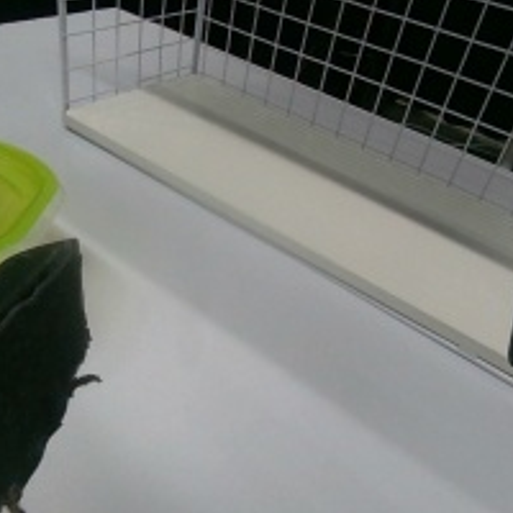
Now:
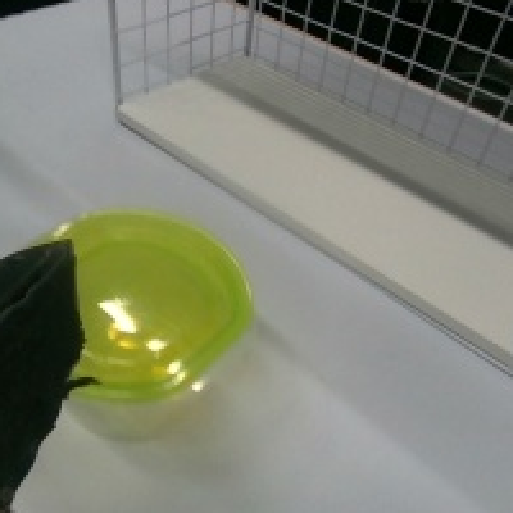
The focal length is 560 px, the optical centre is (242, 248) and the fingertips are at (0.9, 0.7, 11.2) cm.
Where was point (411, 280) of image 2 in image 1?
[366, 270]
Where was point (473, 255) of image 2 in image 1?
[421, 248]
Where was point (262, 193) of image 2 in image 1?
[215, 192]
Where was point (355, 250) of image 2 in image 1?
[310, 243]
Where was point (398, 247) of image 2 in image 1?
[351, 241]
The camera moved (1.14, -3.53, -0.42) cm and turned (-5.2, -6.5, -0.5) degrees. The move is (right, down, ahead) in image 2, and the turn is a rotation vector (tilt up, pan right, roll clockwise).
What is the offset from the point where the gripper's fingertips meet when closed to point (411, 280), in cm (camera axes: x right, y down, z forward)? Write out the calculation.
In image 1: (366, 270)
Lens distortion: small
Without the rotation = (366, 270) rotated by (5.2, 6.5, 0.5) degrees = (435, 220)
Disparity in y = 220 - 280 = -60 px
Pixels from centre = 220 - 248 = -28 px
Depth = (focal length * move down - pixels from centre * move ahead) / disparity = (560 * (-3.53) - (-28) * (-0.42)) / (-60) = (-1976.8 - 11.76) / (-60) = -1988.56 / (-60) = 33.1 cm
Right of the camera = (x - centre x) * depth / focal length = (411 - 242) * 33.1 / 560 = 10.0 cm
Down from the camera = (y - centre y) * depth / focal length = (280 - 248) * 33.1 / 560 = 1.9 cm
Offset = (right, down, depth) - fingertips = (10.0, 1.9, 33.1) - (0.9, 0.7, 11.2) = (9.1, 1.2, 21.9) cm
Between the fingers? no
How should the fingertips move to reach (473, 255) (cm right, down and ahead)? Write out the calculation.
In image 1: (421, 248)
Lens distortion: small
Without the rotation = (421, 248) rotated by (5.2, 6.5, 0.5) degrees = (495, 198)
Disparity in y = 198 - 255 = -57 px
Pixels from centre = 198 - 248 = -50 px
Depth = (focal length * move down - pixels from centre * move ahead) / disparity = (560 * (-3.53) - (-50) * (-0.42)) / (-57) = (-1976.8 - 21) / (-57) = -1997.8 / (-57) = 35.0 cm
Right of the camera = (x - centre x) * depth / focal length = (473 - 242) * 35.0 / 560 = 14.4 cm
Down from the camera = (y - centre y) * depth / focal length = (255 - 248) * 35.0 / 560 = 0.4 cm
Offset = (right, down, depth) - fingertips = (14.4, 0.4, 35.0) - (0.9, 0.7, 11.2) = (13.5, -0.3, 23.8) cm
Between the fingers? no
